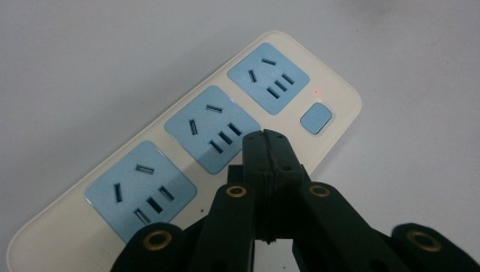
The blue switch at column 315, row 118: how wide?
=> 1.1 cm
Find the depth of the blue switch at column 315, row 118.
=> 12.6 cm
